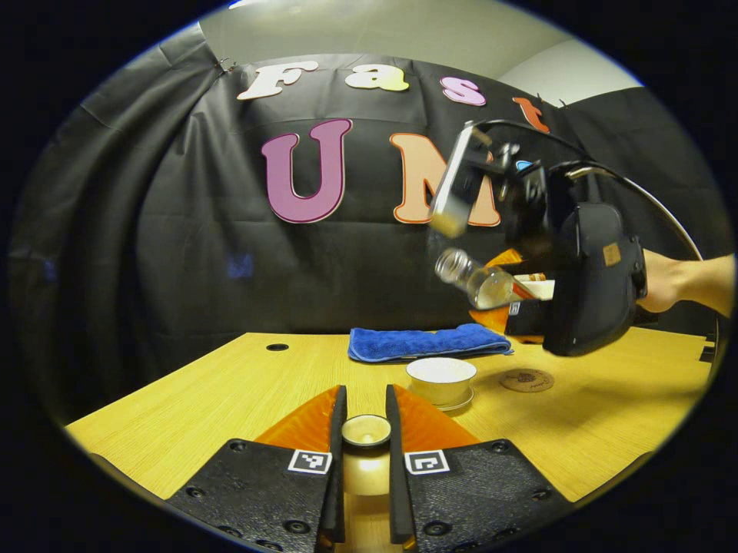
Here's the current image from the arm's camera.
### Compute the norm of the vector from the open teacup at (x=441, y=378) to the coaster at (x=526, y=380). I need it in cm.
17.2 centimeters

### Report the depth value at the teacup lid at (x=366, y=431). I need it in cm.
8.4 centimeters

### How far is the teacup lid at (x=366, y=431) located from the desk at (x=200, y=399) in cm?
28.6 centimeters

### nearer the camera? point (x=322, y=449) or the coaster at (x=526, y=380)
Point (x=322, y=449)

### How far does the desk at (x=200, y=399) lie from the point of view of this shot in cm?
22.8 centimeters

